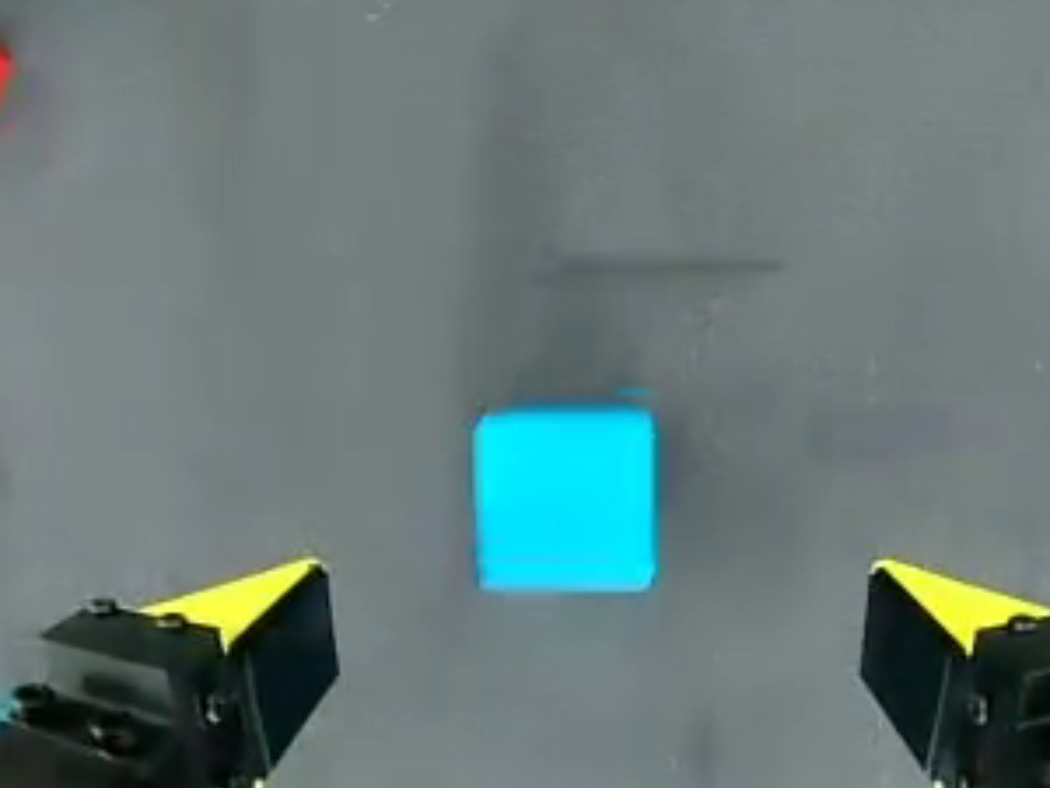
Grasp planning: width of the blue cube at (x=568, y=478)? 3.0 centimeters
The blue cube at (x=568, y=478) — depth? 12.5 centimeters
